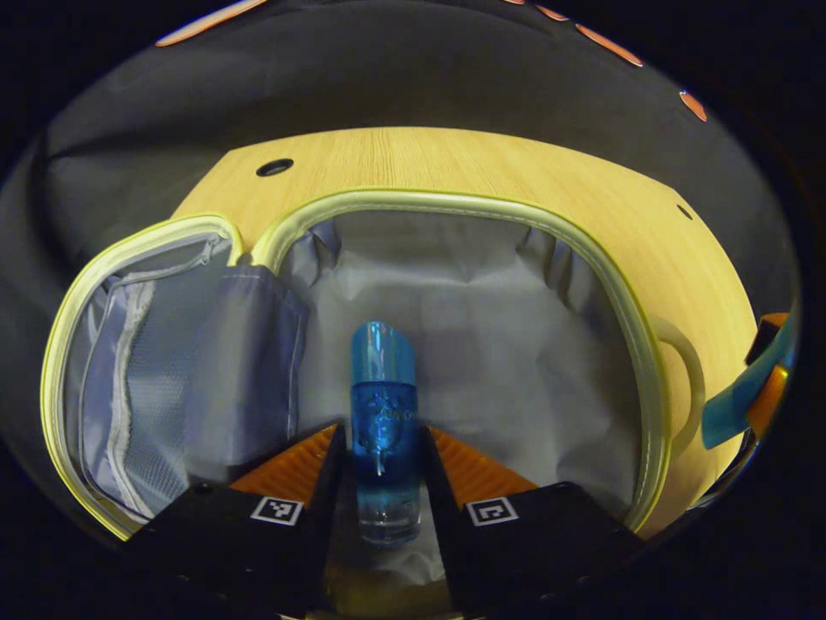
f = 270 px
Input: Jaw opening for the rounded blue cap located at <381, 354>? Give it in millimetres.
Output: About 35 mm across.
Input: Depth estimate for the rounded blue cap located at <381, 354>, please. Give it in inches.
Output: About 5.8 in from the camera.
